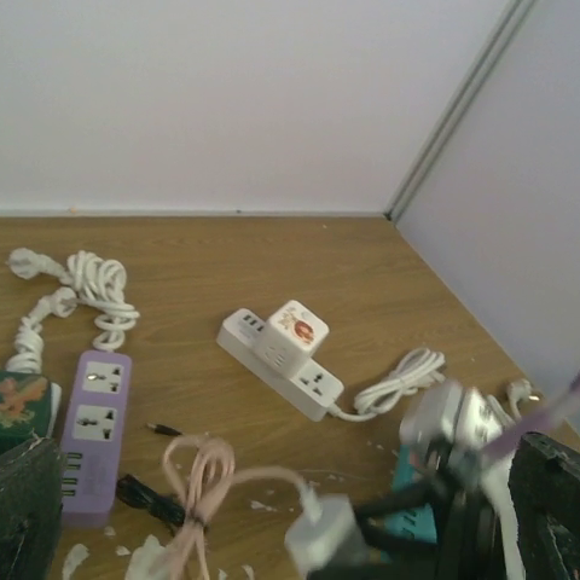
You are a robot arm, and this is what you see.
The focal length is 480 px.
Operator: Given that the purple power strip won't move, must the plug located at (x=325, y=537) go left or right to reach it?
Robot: left
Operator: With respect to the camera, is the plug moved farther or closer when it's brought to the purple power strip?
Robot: farther
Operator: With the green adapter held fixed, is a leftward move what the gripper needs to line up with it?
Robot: yes
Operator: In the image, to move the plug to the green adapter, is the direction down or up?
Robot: up
